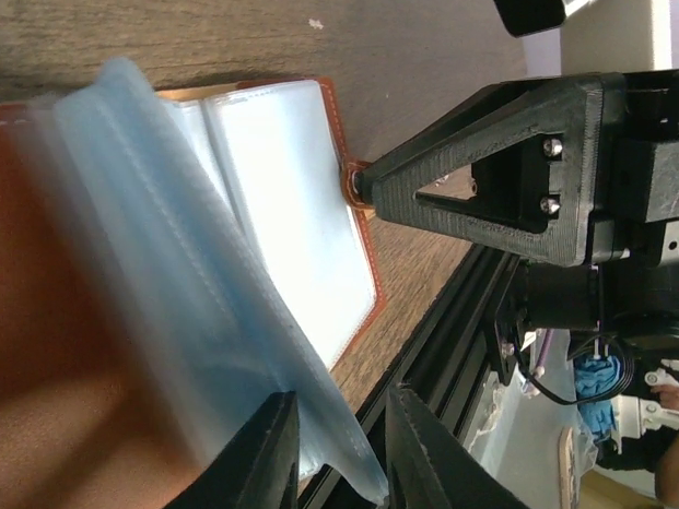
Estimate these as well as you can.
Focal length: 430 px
Work out how far the point at (x=49, y=231) is from the point at (x=267, y=16). [m]
The distance is about 0.107 m.

Work out how far the point at (x=185, y=426) is from the point at (x=247, y=54). [m]
The distance is about 0.117 m.

Work out how far the point at (x=478, y=226) is from the point at (x=440, y=13). [m]
The distance is about 0.210 m.

